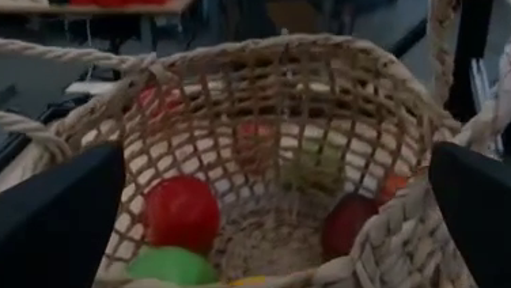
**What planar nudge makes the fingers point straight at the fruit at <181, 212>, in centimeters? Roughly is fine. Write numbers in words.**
left by seven centimetres, then down by twenty-one centimetres

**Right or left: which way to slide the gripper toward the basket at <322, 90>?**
right

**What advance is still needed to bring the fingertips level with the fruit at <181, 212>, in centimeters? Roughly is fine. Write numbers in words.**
twenty-seven centimetres

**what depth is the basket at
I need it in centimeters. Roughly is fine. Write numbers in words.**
forty-one centimetres

